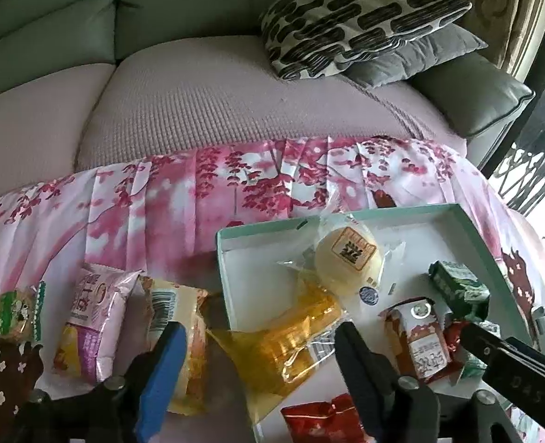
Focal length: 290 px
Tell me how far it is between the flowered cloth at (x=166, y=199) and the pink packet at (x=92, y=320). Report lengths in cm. They're about 15.2 cm apart.
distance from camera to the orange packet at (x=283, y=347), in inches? Its depth is about 6.1 in.
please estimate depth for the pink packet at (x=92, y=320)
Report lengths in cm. 16.7 cm, roughly.
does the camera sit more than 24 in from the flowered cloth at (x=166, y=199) no
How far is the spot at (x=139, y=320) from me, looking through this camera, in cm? Depth: 20.6 cm.
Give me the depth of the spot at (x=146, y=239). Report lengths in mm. Around 254 mm.
